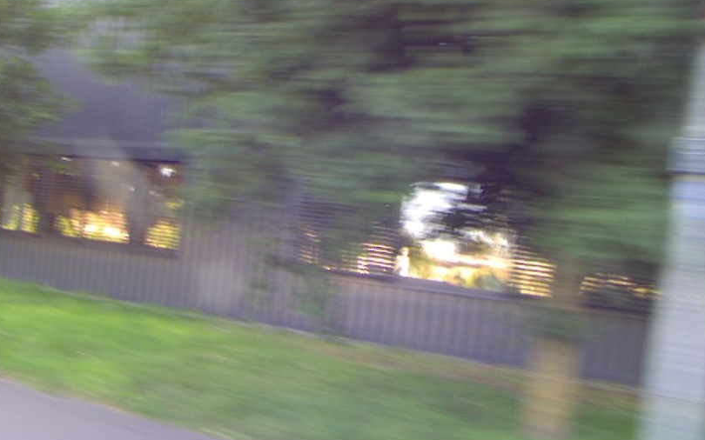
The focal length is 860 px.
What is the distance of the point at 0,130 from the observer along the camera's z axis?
11.0m

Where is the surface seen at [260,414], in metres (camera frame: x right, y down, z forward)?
(-0.78, 1.57, 7.10)

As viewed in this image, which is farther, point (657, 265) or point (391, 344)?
point (391, 344)

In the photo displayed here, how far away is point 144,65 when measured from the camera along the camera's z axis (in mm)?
7228

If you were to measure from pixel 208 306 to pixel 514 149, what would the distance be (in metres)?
9.01

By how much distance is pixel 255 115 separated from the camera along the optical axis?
562 cm

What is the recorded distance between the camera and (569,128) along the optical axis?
5720mm

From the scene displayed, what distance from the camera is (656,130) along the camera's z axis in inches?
212

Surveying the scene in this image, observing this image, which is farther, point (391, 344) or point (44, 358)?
point (391, 344)

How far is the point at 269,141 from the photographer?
6.17 meters

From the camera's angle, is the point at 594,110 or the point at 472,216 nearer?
the point at 594,110

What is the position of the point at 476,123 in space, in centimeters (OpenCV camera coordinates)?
(67, -50, 478)

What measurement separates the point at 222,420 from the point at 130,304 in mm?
9269

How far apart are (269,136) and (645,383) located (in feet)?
24.8

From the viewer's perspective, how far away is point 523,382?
11.1 m

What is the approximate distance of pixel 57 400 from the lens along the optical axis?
7.40 meters

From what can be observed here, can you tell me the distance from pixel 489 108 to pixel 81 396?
4707mm

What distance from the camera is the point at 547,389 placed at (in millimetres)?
6946

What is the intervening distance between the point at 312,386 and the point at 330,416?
114 centimetres

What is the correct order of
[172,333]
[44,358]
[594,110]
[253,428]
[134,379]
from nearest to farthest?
1. [594,110]
2. [253,428]
3. [134,379]
4. [44,358]
5. [172,333]

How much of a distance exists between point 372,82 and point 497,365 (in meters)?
8.26

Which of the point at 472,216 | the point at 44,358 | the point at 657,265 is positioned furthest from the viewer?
the point at 472,216

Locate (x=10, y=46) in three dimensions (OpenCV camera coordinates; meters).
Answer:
(-4.50, -2.19, 11.33)
